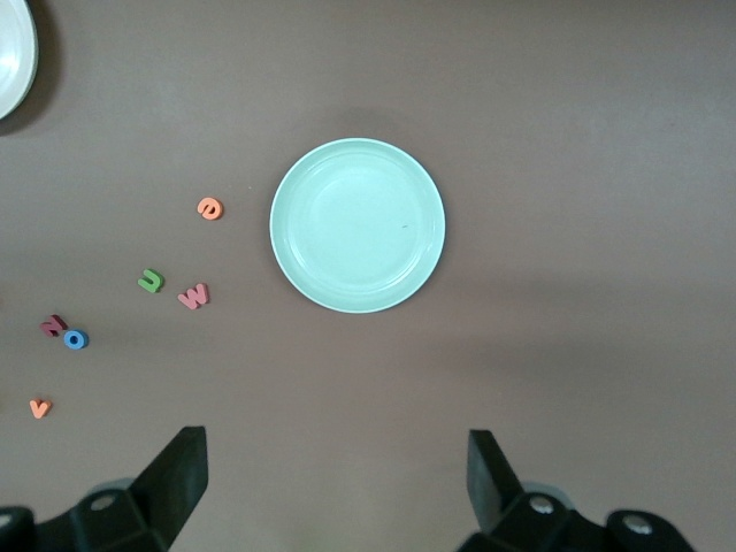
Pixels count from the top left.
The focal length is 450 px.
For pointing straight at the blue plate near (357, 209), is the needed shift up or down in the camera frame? up
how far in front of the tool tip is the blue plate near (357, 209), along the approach 0.370 m
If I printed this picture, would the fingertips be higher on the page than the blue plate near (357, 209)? no
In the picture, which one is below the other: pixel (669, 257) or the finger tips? the finger tips
